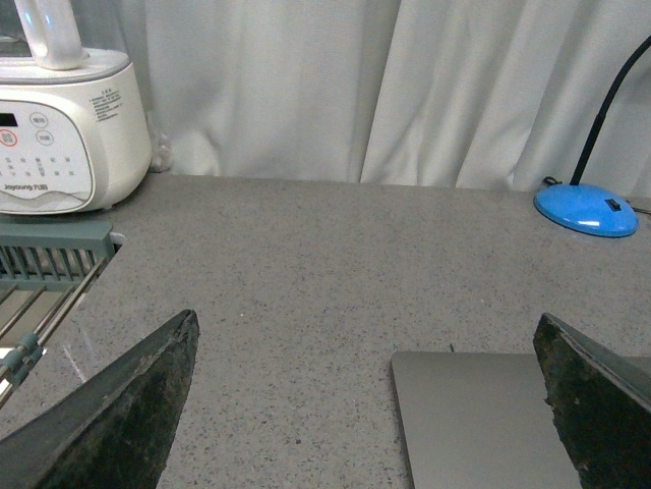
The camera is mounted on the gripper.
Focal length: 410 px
Question: Please tell me the depth of the point at (386, 327) as seen from the camera. Answer in a sentence.
Answer: The camera is 39.1 centimetres from the point at (386, 327).

Question: What's the z-distance of the point at (383, 345) from the camera? Tell me briefly.
Answer: Looks like 37.0 centimetres.

Question: nearer the camera? the point at (58, 113) or the point at (630, 45)
Tell me briefly.
Answer: The point at (58, 113), I think.

Question: If you stretched a string from the point at (321, 267) straight to the point at (610, 270), how long would it be? Answer in a sentence.
Answer: It's about 35.9 centimetres.

Question: Along the viewing direction, how far away is the point at (321, 267)? Tell me briefly.
Answer: 46.5 centimetres, roughly.

